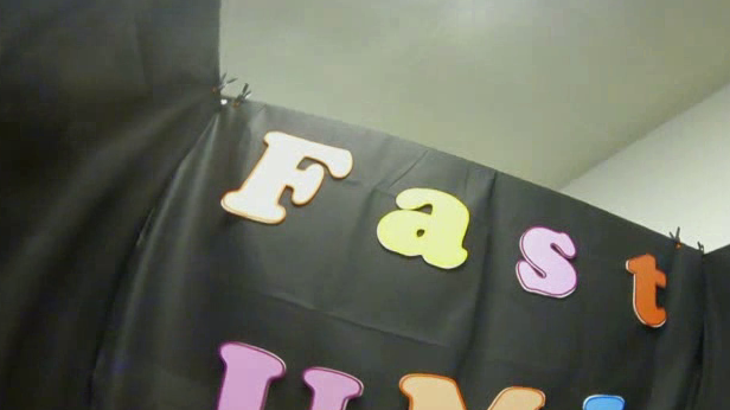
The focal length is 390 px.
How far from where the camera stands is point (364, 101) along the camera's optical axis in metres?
2.242

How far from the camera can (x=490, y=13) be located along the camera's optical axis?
168.6cm

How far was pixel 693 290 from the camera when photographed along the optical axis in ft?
2.917

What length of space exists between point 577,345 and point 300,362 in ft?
2.218

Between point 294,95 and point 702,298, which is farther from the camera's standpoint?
point 294,95

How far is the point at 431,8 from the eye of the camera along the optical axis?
1738mm

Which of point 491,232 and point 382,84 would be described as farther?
point 382,84

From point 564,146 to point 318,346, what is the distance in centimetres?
212.9

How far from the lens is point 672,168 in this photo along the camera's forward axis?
1.457 metres

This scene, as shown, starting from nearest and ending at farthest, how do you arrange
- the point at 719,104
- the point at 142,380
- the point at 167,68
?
the point at 142,380 < the point at 167,68 < the point at 719,104

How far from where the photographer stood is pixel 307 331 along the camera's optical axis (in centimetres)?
75.2

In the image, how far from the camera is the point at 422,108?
220.3 cm

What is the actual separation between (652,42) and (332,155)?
6.401ft

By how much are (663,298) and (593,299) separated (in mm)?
306

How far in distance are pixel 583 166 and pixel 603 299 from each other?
1704 mm

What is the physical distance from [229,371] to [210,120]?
2.459ft

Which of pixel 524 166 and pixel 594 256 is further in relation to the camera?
pixel 524 166

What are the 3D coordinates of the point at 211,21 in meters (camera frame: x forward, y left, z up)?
(0.773, 0.393, 0.509)

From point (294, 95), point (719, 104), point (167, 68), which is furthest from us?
point (294, 95)

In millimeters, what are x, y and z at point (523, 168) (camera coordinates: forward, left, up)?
(2365, -1039, 295)

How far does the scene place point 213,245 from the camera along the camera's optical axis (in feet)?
2.732

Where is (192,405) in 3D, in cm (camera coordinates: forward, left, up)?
(61.6, 37.7, -43.6)

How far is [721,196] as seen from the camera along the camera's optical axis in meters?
1.050
